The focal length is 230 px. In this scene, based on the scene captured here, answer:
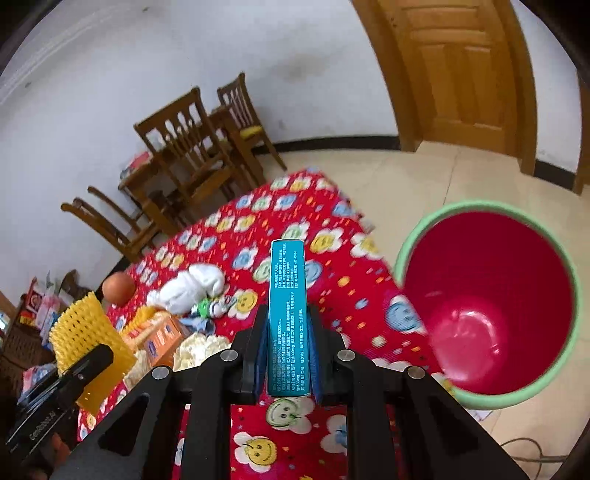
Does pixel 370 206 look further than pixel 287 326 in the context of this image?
Yes

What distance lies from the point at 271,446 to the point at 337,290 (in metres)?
0.145

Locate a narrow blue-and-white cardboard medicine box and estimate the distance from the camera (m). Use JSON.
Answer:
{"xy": [287, 317], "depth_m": 0.107}

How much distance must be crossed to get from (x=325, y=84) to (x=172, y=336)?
174.3cm

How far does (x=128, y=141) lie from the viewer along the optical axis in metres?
1.685

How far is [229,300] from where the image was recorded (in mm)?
250

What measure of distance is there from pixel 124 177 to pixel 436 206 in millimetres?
2496

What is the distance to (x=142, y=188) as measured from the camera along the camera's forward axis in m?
1.007

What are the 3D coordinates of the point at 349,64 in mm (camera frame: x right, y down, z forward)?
(383, -1221, 1063)

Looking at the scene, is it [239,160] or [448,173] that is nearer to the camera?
[448,173]

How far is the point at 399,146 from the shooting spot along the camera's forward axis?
1.337m

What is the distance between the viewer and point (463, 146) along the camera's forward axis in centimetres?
112.1

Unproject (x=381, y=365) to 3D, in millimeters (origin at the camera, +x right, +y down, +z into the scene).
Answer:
(65, 80, 139)

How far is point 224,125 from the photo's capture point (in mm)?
1233

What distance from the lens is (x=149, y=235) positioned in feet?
3.899

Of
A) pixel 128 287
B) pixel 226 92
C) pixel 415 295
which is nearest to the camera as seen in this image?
pixel 415 295

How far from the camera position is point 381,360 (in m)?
0.142

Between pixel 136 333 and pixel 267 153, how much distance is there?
2.414m
